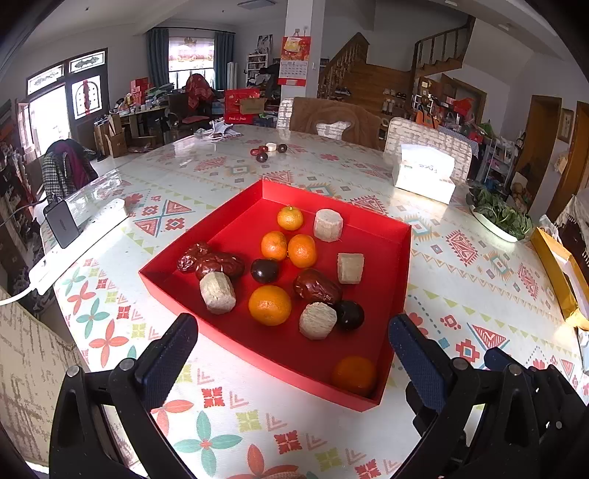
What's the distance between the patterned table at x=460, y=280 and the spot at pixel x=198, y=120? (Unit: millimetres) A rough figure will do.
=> The spot at pixel x=198, y=120 lies at a distance from the patterned table at x=460, y=280 of about 3594 millimeters.
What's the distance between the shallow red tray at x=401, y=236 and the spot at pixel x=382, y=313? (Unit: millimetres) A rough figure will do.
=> The spot at pixel x=382, y=313 lies at a distance from the shallow red tray at x=401, y=236 of about 129 millimeters.
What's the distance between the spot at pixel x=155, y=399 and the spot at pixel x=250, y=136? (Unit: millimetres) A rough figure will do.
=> The spot at pixel x=250, y=136 lies at a distance from the spot at pixel x=155, y=399 of about 785 millimeters.
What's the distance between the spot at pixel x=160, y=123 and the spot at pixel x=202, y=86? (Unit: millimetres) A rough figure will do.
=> The spot at pixel x=202, y=86 lies at a distance from the spot at pixel x=160, y=123 of about 912 millimeters.
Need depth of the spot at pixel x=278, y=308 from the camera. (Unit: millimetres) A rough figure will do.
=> Seen from the camera, the spot at pixel x=278, y=308 lies at a depth of 179 millimeters.
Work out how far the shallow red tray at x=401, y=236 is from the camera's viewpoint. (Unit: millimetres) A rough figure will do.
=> By my estimate, the shallow red tray at x=401, y=236 is 291 millimeters from the camera.
